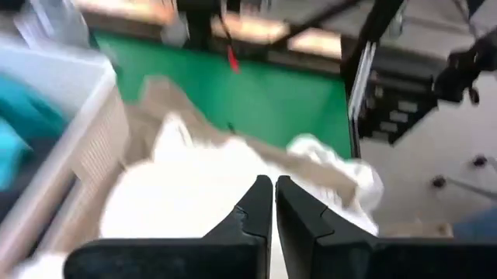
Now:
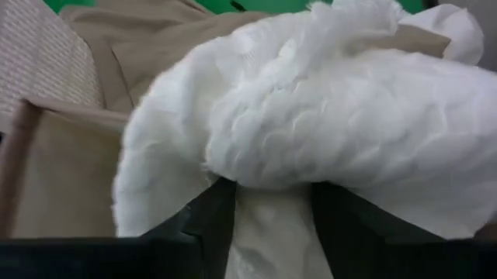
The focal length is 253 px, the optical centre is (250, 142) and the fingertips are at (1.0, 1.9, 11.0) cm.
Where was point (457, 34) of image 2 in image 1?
[364, 183]
